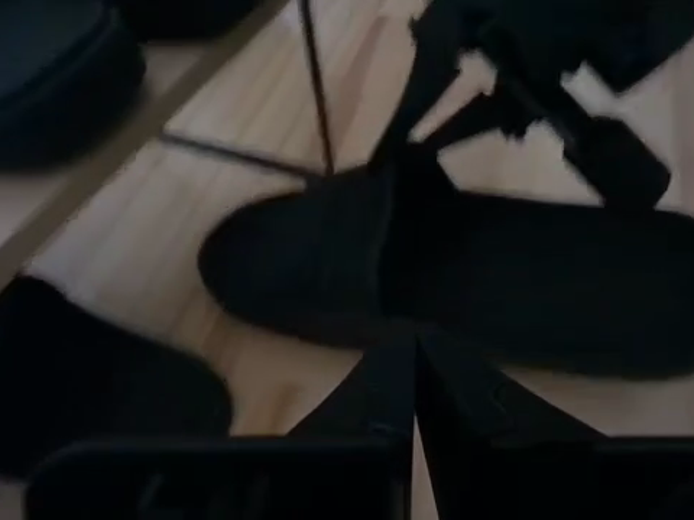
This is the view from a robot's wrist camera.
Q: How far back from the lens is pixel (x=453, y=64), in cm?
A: Measured from the camera, pixel (x=453, y=64) is 20.7 centimeters away.
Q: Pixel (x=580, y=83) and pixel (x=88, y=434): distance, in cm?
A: Measured in 3D, the distance from pixel (x=580, y=83) to pixel (x=88, y=434) is 43.4 centimeters.
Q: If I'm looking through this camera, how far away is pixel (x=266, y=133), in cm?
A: The photo places pixel (x=266, y=133) at a depth of 39.9 centimeters.
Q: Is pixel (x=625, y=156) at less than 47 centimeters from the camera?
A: Yep
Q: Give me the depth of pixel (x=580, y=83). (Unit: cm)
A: Along the camera's viewing axis, pixel (x=580, y=83) is 38.9 centimeters out.
